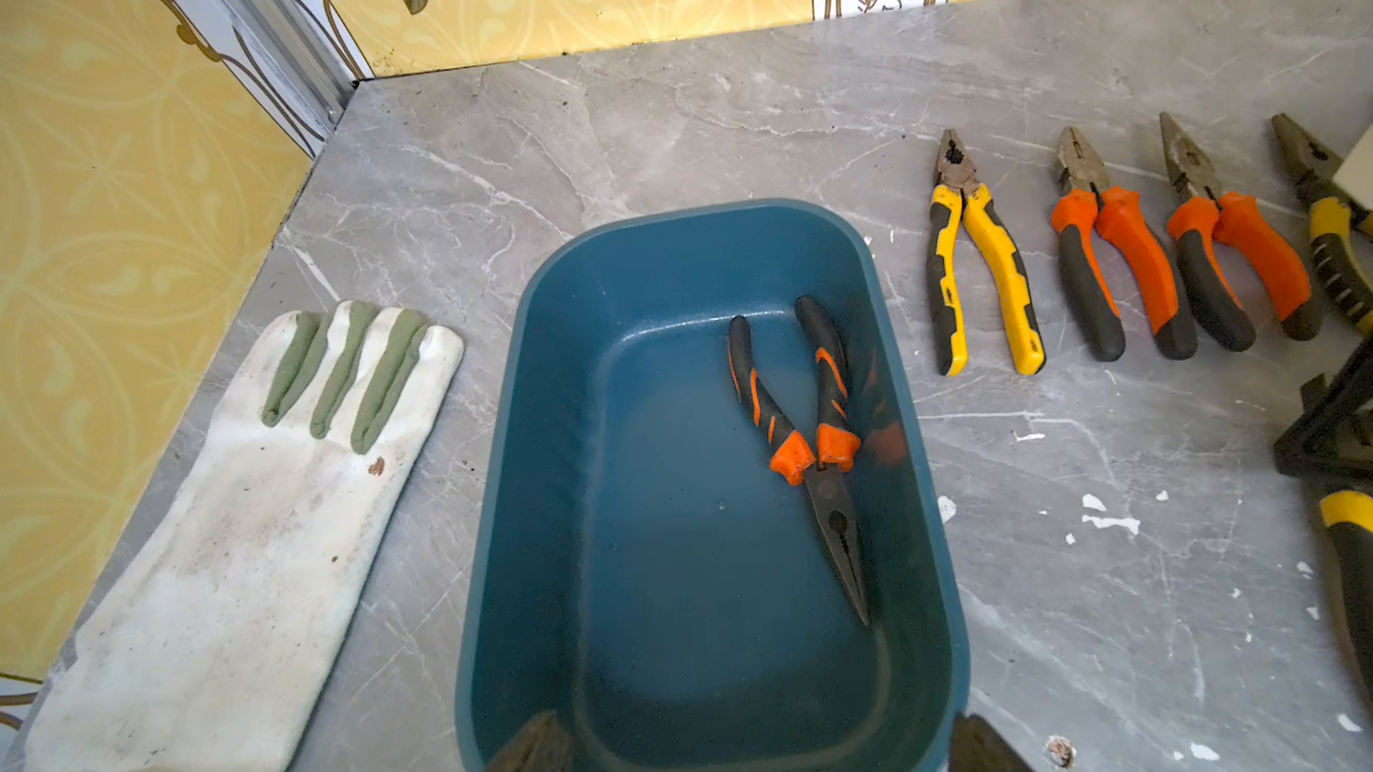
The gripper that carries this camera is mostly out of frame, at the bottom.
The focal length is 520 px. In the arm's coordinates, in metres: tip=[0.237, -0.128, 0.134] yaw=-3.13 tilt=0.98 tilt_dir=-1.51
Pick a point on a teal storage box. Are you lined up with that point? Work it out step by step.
Teal storage box: at (755, 720)
Where the gripper would land, going straight down: (773, 749)
Offset right in the picture ≈ -0.007 m
Offset up in the picture ≈ 0.010 m
Picture right, in the arm's axes = (cos(yaw), sin(yaw)) = (cos(-3.13), sin(-3.13)) = (-1.000, -0.012)
Picture up, in the arm's axes = (-sin(yaw), cos(yaw)) = (0.012, -1.000)
Move = offset right × picture right + offset up × picture up = -0.007 × (-1.000, -0.012) + 0.010 × (0.012, -1.000) = (0.007, -0.010) m
New position = tip + move = (0.237, -0.128) + (0.007, -0.010) = (0.244, -0.138) m
Length of the move = √(0.007² + (-0.010)²) = 0.012 m
Lined up (within 0.02 m)? 0.012 < 0.02, so yes
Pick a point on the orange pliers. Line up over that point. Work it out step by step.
Orange pliers: at (1214, 217)
Where the gripper would land, going straight down: (773, 749)
Offset right in the picture ≈ 0.247 m
Offset up in the picture ≈ 0.232 m
Picture right, in the arm's axes = (cos(yaw), sin(yaw)) = (cos(-3.13), sin(-3.13)) = (-1.000, -0.012)
Picture up, in the arm's axes = (-sin(yaw), cos(yaw)) = (0.012, -1.000)
Move = offset right × picture right + offset up × picture up = 0.247 × (-1.000, -0.012) + 0.232 × (0.012, -1.000) = (-0.244, -0.235) m
New position = tip + move = (0.237, -0.128) + (-0.244, -0.235) = (-0.007, -0.363) m
Length of the move = √((-0.244)² + (-0.235)²) = 0.339 m
Lined up already (within 0.02 m)? 0.339 ≥ 0.02, so no
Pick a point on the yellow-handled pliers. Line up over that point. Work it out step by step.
Yellow-handled pliers: at (1312, 162)
Where the gripper would land, going straight down: (773, 749)
Offset right in the picture ≈ 0.322 m
Offset up in the picture ≈ 0.276 m
Picture right, in the arm's axes = (cos(yaw), sin(yaw)) = (cos(-3.13), sin(-3.13)) = (-1.000, -0.012)
Picture up, in the arm's axes = (-sin(yaw), cos(yaw)) = (0.012, -1.000)
Move = offset right × picture right + offset up × picture up = 0.322 × (-1.000, -0.012) + 0.276 × (0.012, -1.000) = (-0.319, -0.280) m
New position = tip + move = (0.237, -0.128) + (-0.319, -0.280) = (-0.082, -0.408) m
Length of the move = √((-0.319)² + (-0.280)²) = 0.424 m
Lined up already (within 0.02 m)? 0.424 ≥ 0.02, so no
